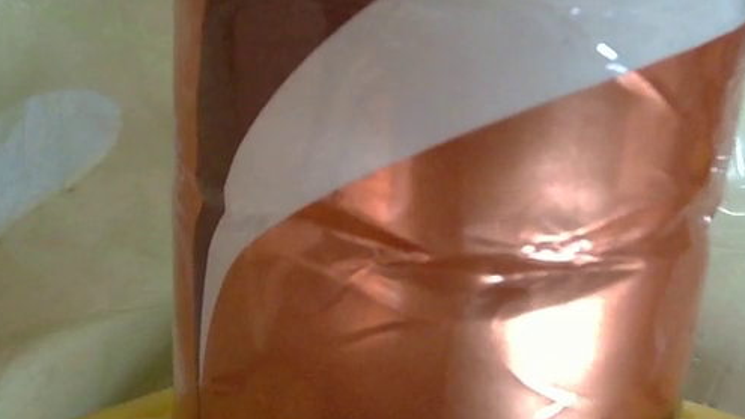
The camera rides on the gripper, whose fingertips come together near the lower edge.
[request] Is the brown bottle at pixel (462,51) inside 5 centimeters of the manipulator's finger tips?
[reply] no
